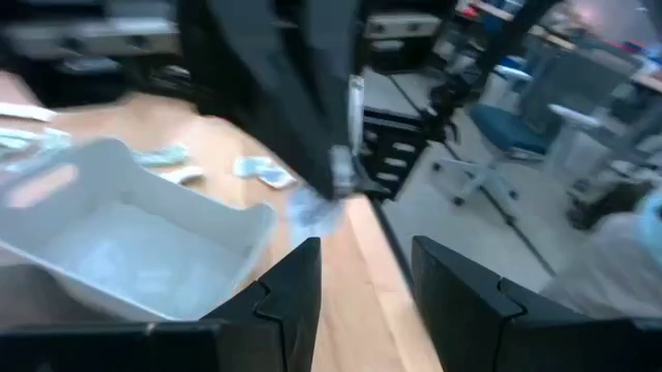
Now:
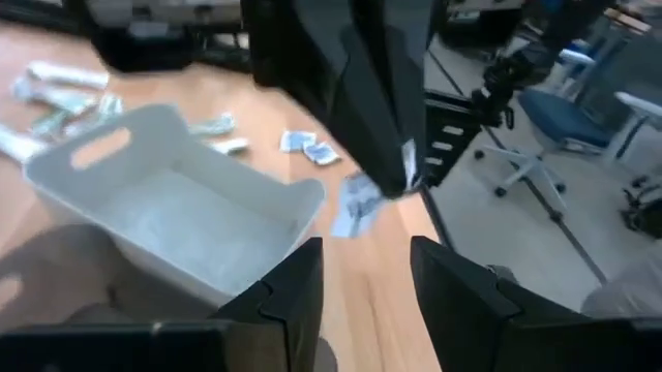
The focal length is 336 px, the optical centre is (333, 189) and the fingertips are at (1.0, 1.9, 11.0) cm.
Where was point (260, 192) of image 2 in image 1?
[213, 219]
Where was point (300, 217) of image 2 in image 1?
[252, 242]
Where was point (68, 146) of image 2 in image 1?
[7, 186]
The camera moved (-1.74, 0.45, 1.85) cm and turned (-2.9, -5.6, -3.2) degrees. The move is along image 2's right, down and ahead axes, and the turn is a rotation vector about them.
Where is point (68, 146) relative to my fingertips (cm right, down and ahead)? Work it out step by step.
In image 1: (7, 186)
Lens distortion: small
Without the rotation = (7, 186) rotated by (2.9, 5.6, 3.2) degrees = (66, 154)
Parallax in y = 154 - 146 = 8 px, too small to triangulate
Depth by eye ≈ 25.6 cm
Right of the camera ≈ -20.5 cm
Down from the camera ≈ -3.3 cm
Offset = (right, down, depth) - fingertips = (-20.5, -3.3, 25.6) - (1.0, 1.9, 11.0) = (-21.5, -5.2, 14.6) cm
Is that point where the fingertips would close? no
